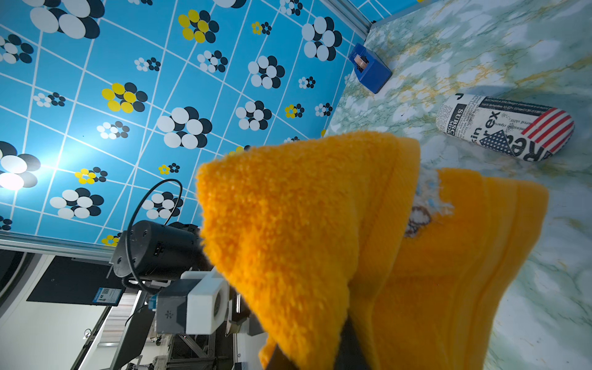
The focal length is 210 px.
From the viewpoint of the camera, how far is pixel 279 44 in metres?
0.668

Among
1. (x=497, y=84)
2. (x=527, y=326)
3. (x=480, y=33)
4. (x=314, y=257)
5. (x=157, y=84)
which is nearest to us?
(x=314, y=257)

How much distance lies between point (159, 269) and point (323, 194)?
0.266 m

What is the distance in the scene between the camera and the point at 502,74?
0.312m

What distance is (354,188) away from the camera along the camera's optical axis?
0.219ft

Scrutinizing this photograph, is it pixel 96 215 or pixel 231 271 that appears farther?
pixel 96 215

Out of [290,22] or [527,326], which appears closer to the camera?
[527,326]

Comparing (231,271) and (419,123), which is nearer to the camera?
(231,271)

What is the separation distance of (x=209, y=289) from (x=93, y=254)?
842mm

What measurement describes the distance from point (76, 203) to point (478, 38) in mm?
1102

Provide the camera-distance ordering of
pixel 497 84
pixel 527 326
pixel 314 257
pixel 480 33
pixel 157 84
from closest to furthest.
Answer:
pixel 314 257 → pixel 527 326 → pixel 497 84 → pixel 480 33 → pixel 157 84

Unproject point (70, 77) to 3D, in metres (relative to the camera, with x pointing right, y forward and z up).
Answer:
(-0.626, 0.542, 0.254)

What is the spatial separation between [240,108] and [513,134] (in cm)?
67.9

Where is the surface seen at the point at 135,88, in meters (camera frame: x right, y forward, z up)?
(-0.496, 0.591, 0.249)

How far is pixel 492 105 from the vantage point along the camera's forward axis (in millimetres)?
284

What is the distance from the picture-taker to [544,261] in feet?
0.738

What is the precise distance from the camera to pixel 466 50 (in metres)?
0.373

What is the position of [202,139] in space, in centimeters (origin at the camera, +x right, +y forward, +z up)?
(-35.5, 69.4, 13.1)

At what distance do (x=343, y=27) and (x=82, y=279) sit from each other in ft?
3.987

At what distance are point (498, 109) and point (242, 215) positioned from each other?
363 mm

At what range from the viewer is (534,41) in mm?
290

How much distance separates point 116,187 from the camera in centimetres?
66.3

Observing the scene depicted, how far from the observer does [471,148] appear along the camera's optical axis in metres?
0.319
